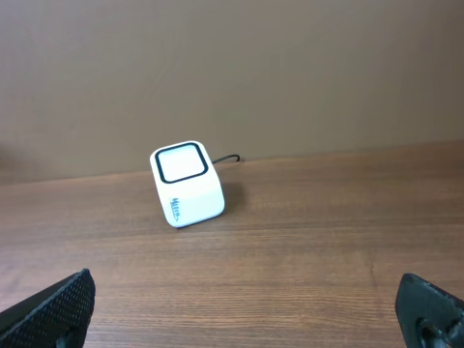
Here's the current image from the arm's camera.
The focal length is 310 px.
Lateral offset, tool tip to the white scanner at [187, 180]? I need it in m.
Roughly 0.087 meters left.

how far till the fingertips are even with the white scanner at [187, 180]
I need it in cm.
33.9 centimeters from the fingertips.

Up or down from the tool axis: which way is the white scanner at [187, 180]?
You'd move down.

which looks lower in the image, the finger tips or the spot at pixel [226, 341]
In the image, the spot at pixel [226, 341] appears lower than the finger tips.

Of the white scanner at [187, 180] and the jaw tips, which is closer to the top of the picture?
The white scanner at [187, 180] is nearer the top of the picture than the jaw tips.

